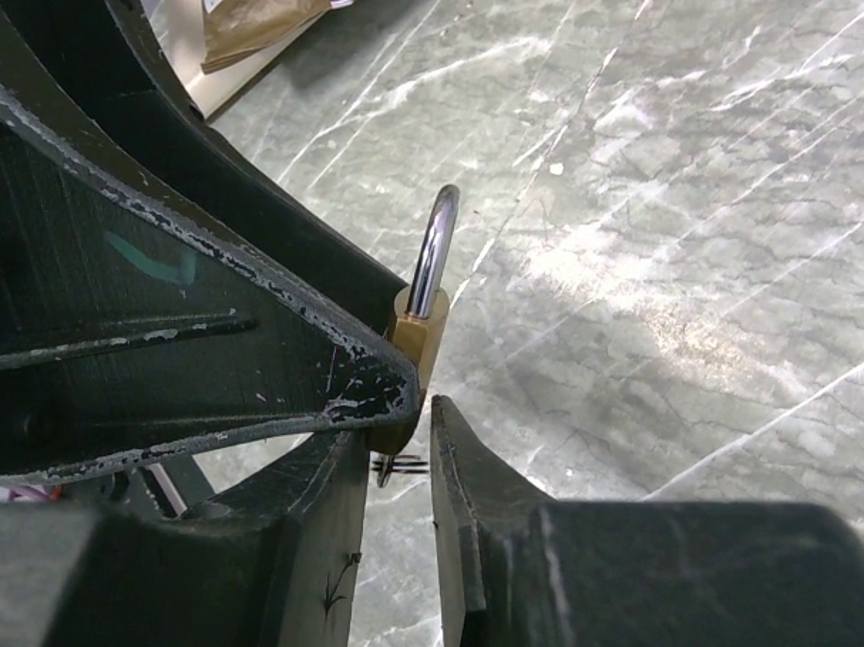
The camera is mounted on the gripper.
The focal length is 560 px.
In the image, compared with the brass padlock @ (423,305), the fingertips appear lower.
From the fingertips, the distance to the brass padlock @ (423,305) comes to 4.4 centimetres.
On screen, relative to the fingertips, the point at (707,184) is higher.
